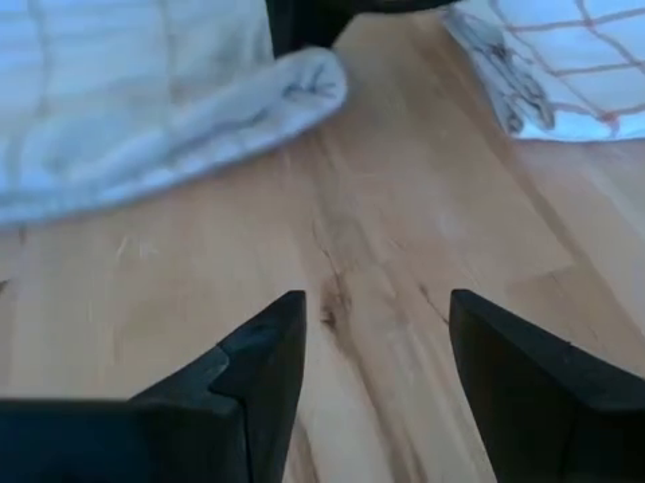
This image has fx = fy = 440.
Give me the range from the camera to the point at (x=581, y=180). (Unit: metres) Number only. 0.244
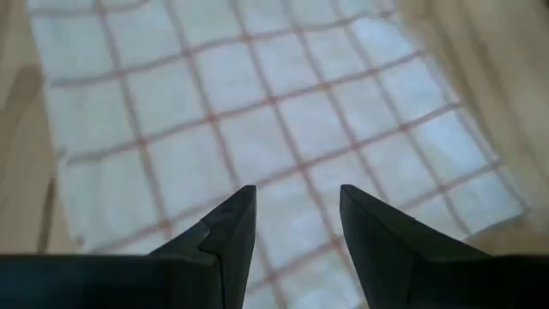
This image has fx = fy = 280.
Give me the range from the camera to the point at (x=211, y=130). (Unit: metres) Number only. 0.227
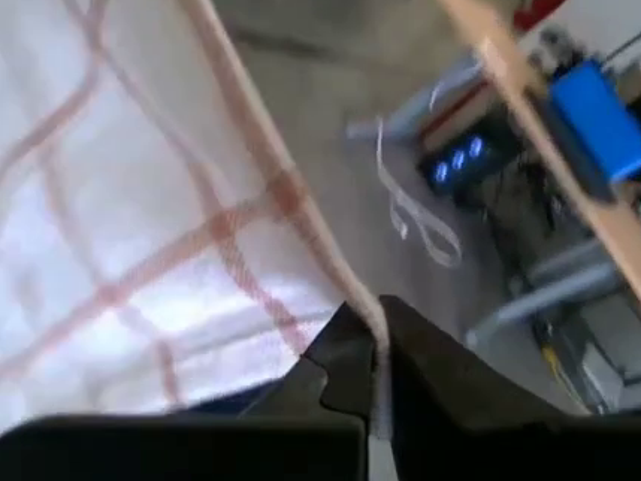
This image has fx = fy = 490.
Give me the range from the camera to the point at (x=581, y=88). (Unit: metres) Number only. 2.211
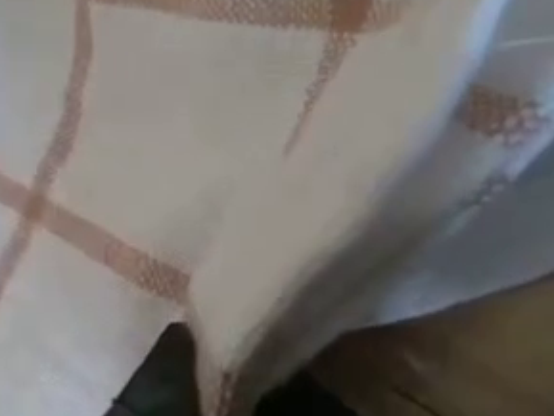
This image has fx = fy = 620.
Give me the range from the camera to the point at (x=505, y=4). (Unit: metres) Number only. 0.103
